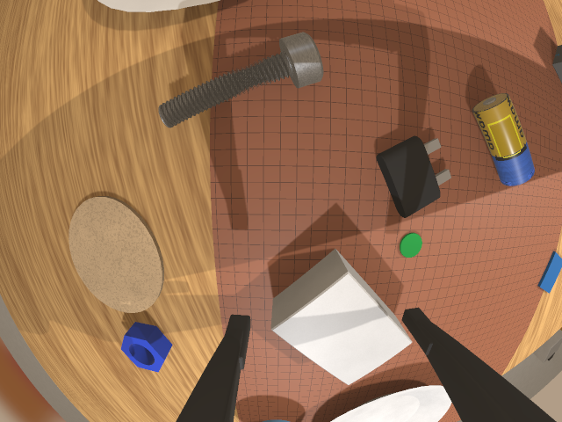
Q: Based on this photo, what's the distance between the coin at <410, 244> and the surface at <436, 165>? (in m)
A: approx. 0.058 metres
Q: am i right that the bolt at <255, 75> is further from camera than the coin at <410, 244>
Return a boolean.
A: false
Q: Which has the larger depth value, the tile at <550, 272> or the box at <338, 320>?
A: the tile
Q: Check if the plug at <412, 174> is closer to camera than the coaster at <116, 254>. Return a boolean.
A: true
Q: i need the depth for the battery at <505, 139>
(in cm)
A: approx. 11.2 centimetres
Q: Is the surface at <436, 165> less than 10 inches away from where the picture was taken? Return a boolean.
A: true
